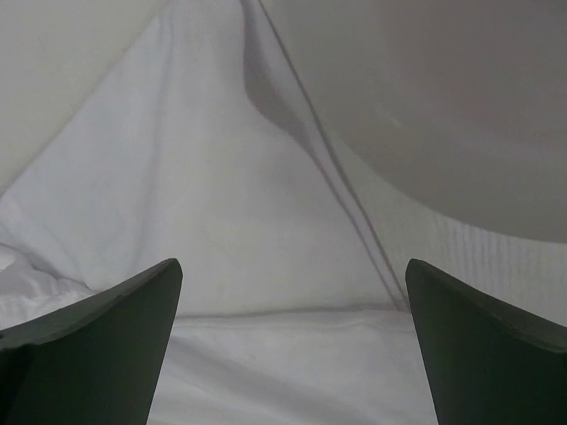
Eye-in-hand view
Q1. How far from the spot at pixel (69,220) is the spot at pixel (229,146) in cm?
A1. 19.5

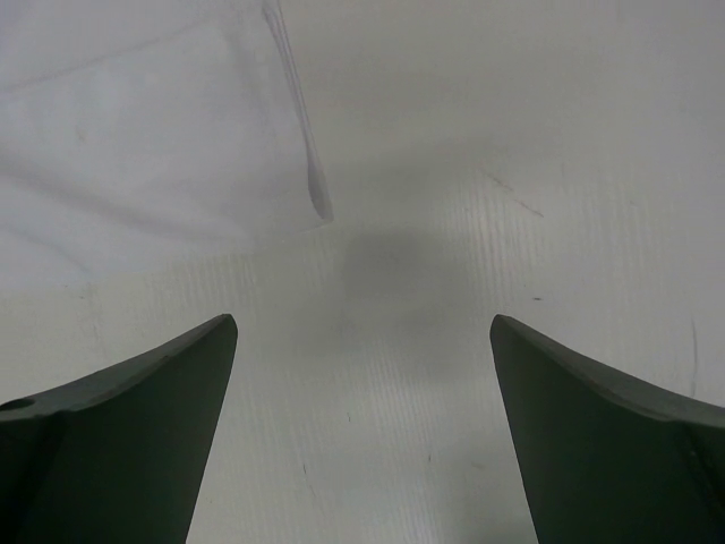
Q2. How far from the spot at pixel (591,104) is the spot at pixel (639,47) in cm?
A2. 3.8

